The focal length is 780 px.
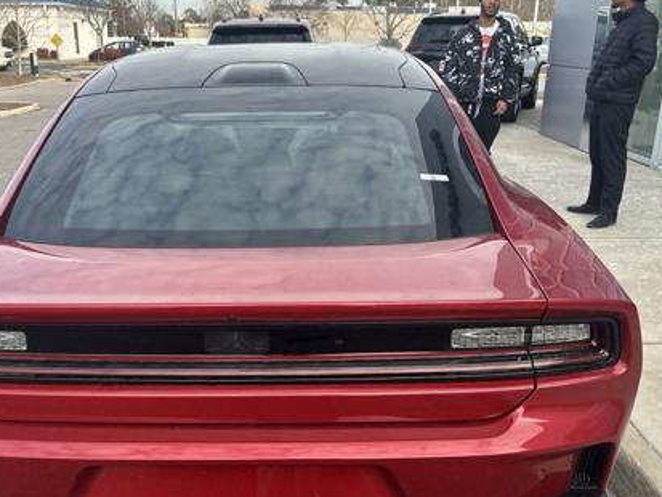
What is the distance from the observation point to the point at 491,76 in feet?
24.3

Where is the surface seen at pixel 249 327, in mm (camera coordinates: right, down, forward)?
(-182, 176, 1723)

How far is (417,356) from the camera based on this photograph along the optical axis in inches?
70.0

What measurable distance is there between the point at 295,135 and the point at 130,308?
3.23 feet

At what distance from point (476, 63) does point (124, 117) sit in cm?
545

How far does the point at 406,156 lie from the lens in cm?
243

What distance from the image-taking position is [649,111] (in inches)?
406

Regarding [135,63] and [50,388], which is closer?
[50,388]

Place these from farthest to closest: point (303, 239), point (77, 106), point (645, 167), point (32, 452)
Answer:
point (645, 167) > point (77, 106) > point (303, 239) > point (32, 452)

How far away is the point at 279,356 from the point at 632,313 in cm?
85

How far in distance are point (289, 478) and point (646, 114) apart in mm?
9823

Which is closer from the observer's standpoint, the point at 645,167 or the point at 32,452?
the point at 32,452

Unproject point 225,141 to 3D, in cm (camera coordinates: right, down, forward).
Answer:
(-33, -33, 243)

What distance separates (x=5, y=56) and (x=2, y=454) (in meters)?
46.4

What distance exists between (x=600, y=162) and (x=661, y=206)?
1175 mm

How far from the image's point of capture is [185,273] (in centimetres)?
181

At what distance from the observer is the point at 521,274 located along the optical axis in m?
1.91

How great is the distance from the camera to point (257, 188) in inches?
88.7

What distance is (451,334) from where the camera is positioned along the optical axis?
1.78 meters

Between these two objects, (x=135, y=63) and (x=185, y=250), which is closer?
(x=185, y=250)

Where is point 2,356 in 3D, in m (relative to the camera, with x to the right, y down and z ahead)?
(-0.76, 0.25, 1.75)

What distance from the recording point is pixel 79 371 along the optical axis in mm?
1732

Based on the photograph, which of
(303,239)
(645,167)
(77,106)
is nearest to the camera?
(303,239)
